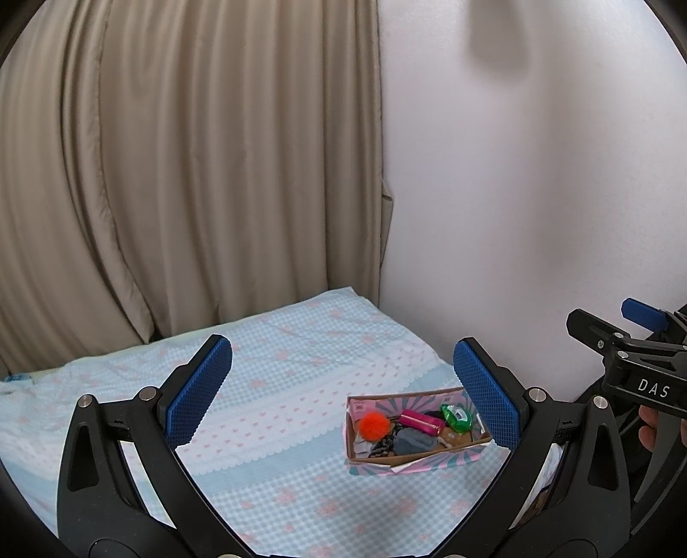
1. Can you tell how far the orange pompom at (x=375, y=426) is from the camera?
It's 538 mm away.
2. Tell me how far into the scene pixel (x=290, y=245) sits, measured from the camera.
Around 1044 mm.
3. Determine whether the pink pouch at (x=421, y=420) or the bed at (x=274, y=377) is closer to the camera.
The pink pouch is closer.
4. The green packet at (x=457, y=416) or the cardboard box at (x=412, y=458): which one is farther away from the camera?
The green packet sits farther back.
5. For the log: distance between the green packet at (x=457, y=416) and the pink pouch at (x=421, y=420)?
Roughly 95 mm.
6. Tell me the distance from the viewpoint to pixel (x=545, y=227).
It's 553 mm away.
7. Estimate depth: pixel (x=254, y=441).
Around 554 mm.
